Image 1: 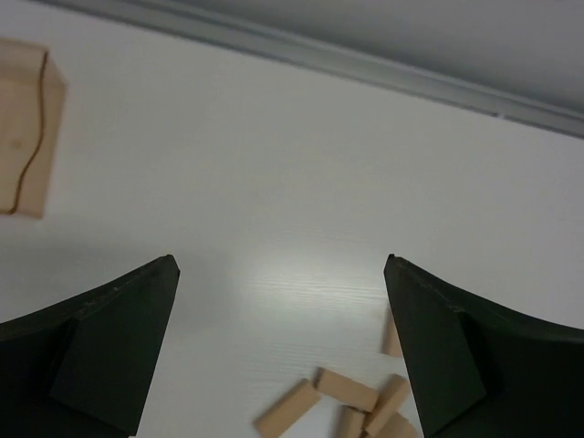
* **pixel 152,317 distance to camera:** 12.3 centimetres
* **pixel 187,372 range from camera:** 38.4 centimetres
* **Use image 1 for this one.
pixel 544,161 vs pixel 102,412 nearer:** pixel 102,412
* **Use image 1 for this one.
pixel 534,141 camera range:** 56.4 centimetres
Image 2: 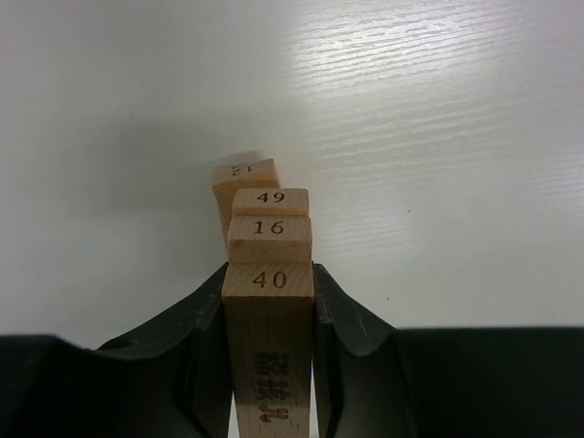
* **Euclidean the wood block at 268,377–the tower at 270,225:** 4.8 centimetres
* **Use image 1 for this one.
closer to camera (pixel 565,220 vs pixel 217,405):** pixel 217,405
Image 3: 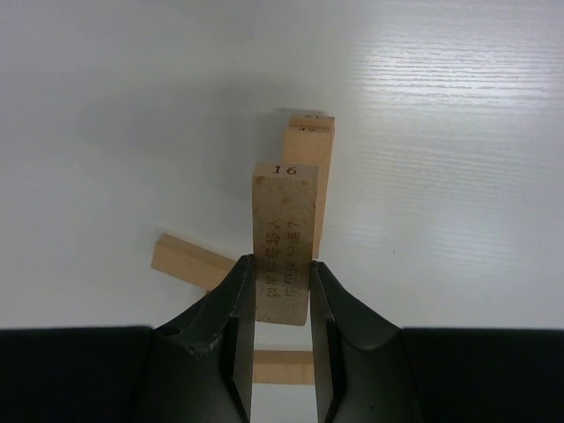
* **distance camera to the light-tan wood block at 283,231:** 13.3 centimetres
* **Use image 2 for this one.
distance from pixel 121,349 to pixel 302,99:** 12.3 centimetres
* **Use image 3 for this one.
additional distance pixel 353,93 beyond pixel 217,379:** 14.4 centimetres
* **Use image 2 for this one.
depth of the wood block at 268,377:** 11.9 centimetres
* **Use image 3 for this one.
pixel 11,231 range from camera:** 28.2 centimetres
